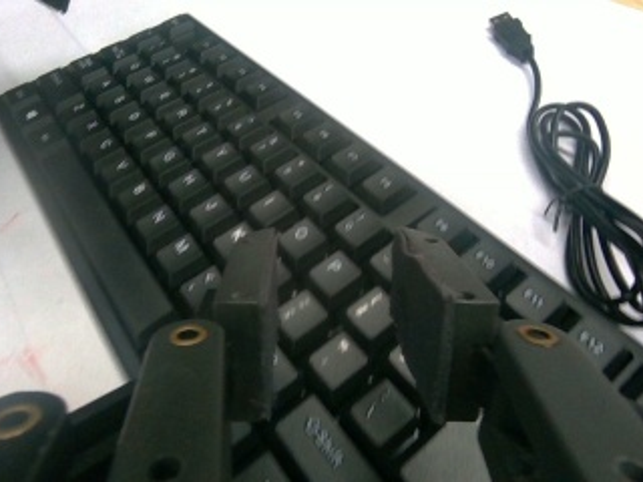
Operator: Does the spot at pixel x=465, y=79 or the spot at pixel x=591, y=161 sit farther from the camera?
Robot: Farther: the spot at pixel x=465, y=79
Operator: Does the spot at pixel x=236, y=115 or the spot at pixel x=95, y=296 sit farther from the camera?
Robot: Farther: the spot at pixel x=236, y=115
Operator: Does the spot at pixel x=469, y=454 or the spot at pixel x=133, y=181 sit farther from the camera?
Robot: Farther: the spot at pixel x=133, y=181
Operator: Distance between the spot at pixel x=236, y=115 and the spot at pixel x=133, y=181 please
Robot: It's about 56 millimeters.
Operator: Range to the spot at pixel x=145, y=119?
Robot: Somewhere near 203 millimeters.
